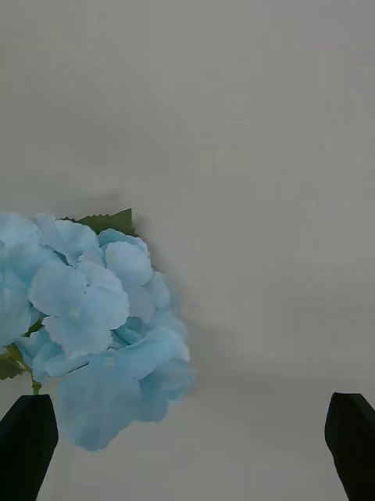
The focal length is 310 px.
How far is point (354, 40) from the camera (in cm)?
16.4
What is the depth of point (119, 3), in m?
0.162
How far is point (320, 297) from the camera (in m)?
0.208
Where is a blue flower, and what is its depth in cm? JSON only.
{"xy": [83, 310], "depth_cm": 13.8}
